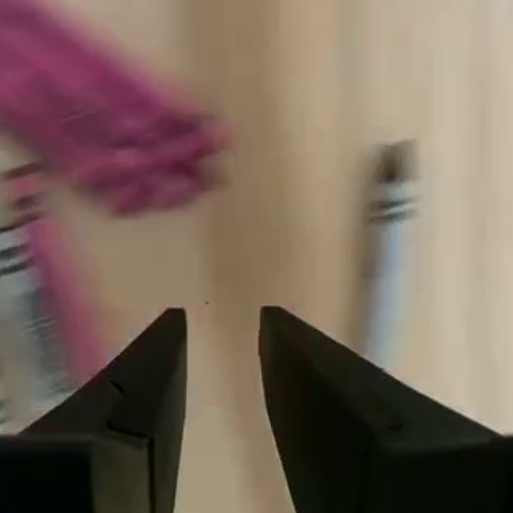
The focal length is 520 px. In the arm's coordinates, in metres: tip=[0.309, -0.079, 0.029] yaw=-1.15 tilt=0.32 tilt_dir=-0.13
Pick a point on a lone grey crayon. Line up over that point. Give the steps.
Lone grey crayon: pixel (386, 250)
Where the gripper would land: (195, 291)
Error right in the image ~ 0.059 m
Error up in the image ~ 0.011 m
Image right, in the arm's axes = (cos(yaw), sin(yaw)) = (cos(-1.15), sin(-1.15)) = (0.408, -0.913)
Image up, in the arm's axes = (-sin(yaw), cos(yaw)) = (0.913, 0.408)
Move = error right * image right + error up * image up = 0.059 * (0.408, -0.913) + 0.011 * (0.913, 0.408) = (0.034, -0.049) m
Goal = tip + move = (0.309, -0.079) + (0.034, -0.049) = (0.343, -0.128) m
Length of the move = sqrt(0.034**2 + (-0.049)**2) = 0.060 m
Lined up already (within 0.02 m)? 0.060 >= 0.02, so no
